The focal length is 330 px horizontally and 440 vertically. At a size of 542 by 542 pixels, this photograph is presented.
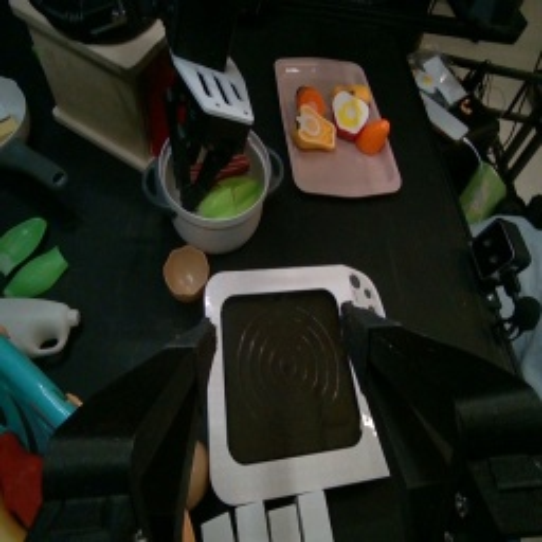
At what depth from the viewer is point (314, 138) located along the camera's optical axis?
44.0cm

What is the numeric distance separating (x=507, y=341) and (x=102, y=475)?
429 millimetres

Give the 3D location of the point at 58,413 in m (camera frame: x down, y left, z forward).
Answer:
(0.066, 0.133, 0.204)

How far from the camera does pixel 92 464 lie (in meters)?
0.055

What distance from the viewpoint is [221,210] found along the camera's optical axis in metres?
0.351

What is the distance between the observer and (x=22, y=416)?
0.251m

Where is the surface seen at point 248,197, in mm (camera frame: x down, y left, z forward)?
(-62, 25, 363)

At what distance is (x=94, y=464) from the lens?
0.055 metres

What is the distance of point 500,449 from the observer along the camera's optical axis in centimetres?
5.6

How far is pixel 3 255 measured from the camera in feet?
1.092

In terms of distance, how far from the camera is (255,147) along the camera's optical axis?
367 millimetres

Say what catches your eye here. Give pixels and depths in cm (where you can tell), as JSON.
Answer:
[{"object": "pink plate", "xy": [346, 161]}, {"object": "tan egg shell", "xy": [187, 272], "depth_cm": 34.0}, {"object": "pot", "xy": [225, 204], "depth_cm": 35.3}, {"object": "white scale", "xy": [291, 365]}]
